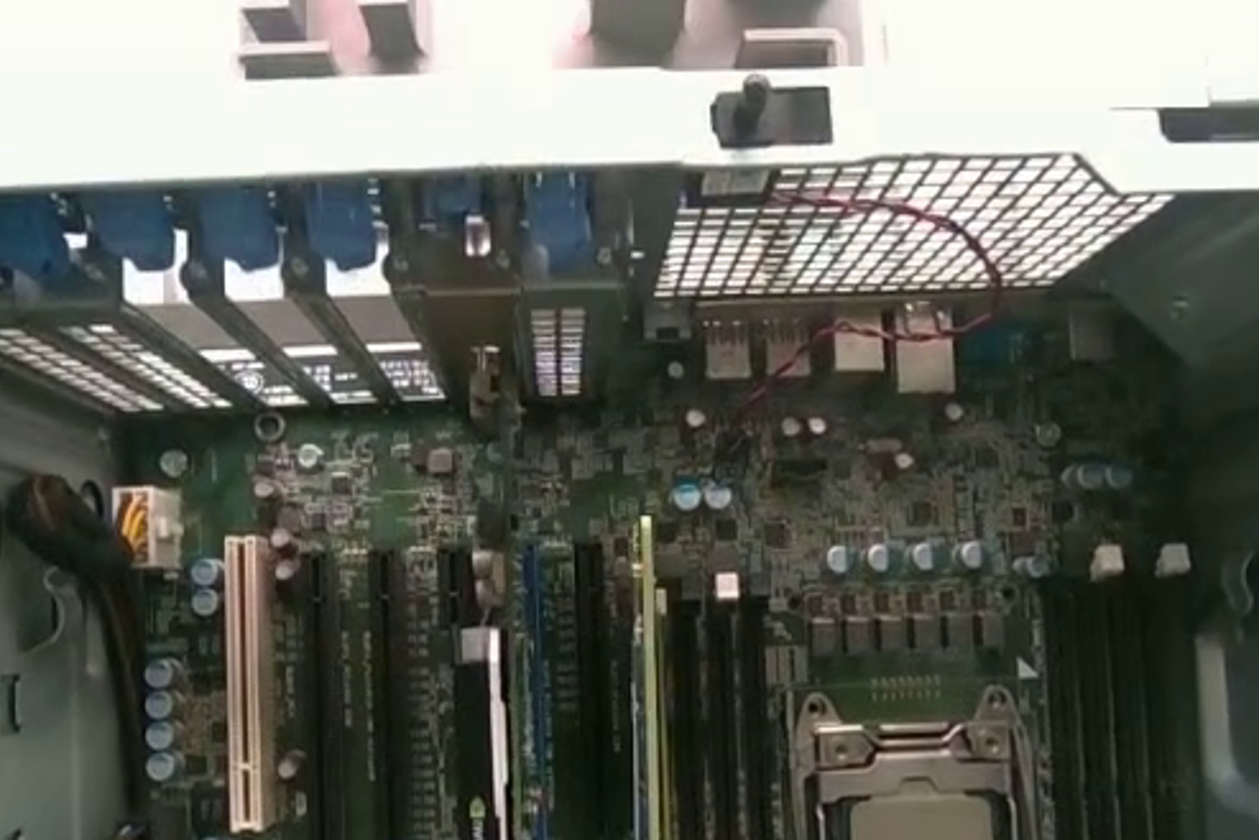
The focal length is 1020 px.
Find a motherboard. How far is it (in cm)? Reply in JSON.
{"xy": [912, 575], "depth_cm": 31.1}
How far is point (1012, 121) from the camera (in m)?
0.16
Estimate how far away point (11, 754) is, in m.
0.24
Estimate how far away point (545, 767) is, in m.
0.31
